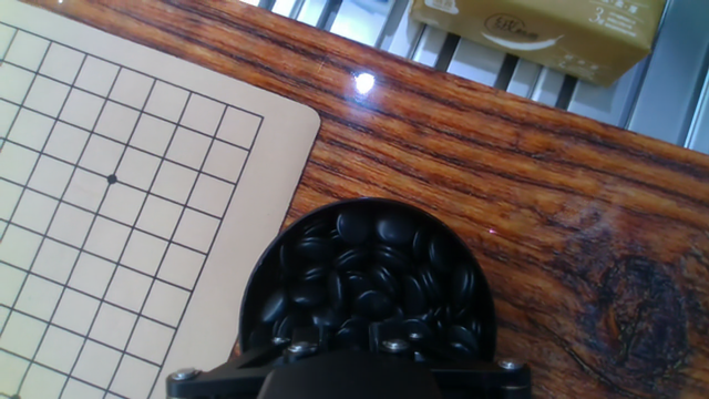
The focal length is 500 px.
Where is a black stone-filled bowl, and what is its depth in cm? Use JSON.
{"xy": [368, 264], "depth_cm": 26.1}
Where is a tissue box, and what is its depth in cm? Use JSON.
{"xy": [587, 38], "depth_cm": 27.6}
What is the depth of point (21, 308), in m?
0.292
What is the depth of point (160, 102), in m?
0.312
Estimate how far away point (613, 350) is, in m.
0.295
